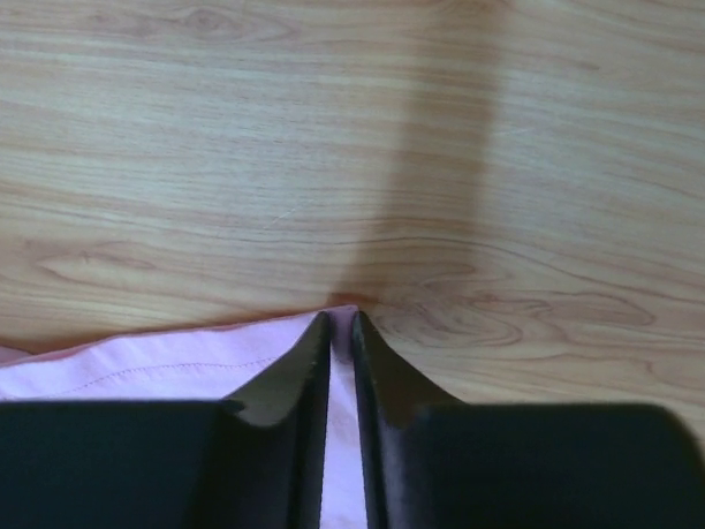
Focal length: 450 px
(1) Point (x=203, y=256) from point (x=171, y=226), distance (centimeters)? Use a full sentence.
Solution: The direct distance between point (x=203, y=256) and point (x=171, y=226) works out to 1.4 cm.
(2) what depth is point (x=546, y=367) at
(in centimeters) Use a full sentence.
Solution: In this image, the depth of point (x=546, y=367) is roughly 14.8 cm.
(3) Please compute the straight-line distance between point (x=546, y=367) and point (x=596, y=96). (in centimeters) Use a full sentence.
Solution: From point (x=546, y=367) to point (x=596, y=96) it is 8.5 cm.
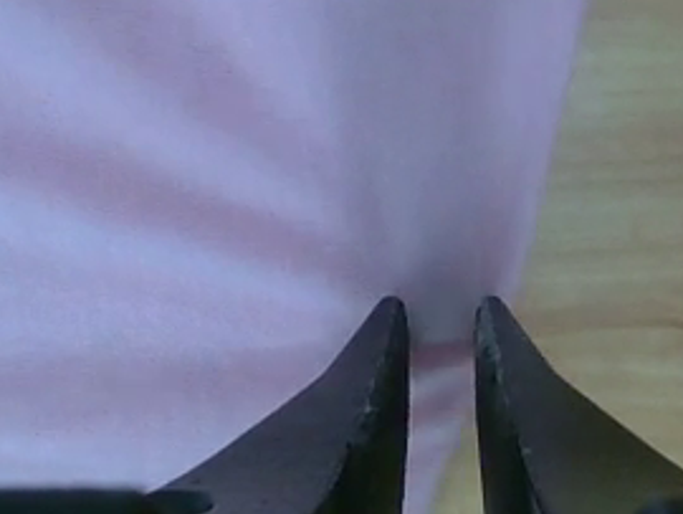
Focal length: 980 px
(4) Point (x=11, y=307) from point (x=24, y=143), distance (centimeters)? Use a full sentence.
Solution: The direct distance between point (x=11, y=307) and point (x=24, y=143) works out to 2.7 cm.
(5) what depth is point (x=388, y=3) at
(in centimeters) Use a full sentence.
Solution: In this image, the depth of point (x=388, y=3) is roughly 13.3 cm.
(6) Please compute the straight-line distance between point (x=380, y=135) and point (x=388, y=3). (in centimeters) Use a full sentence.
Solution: From point (x=380, y=135) to point (x=388, y=3) it is 1.9 cm.
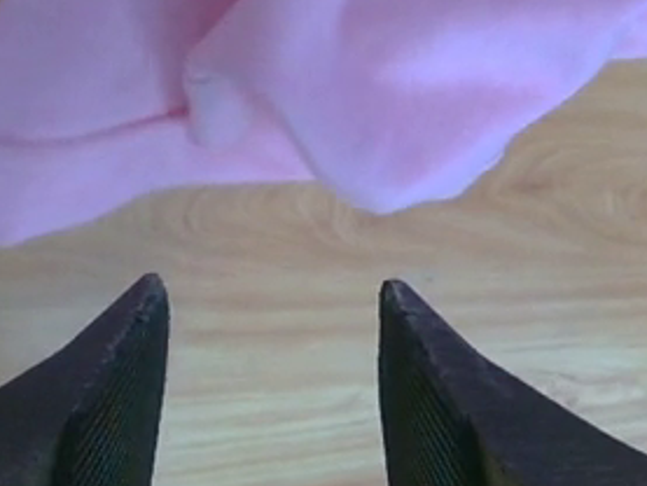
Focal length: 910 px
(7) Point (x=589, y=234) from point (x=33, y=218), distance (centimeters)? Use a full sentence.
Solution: The direct distance between point (x=589, y=234) and point (x=33, y=218) works out to 18.7 cm.
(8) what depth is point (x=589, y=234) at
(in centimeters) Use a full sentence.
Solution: In this image, the depth of point (x=589, y=234) is roughly 30.4 cm.
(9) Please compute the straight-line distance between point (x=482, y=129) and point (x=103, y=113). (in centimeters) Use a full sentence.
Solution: From point (x=482, y=129) to point (x=103, y=113) it is 7.8 cm.
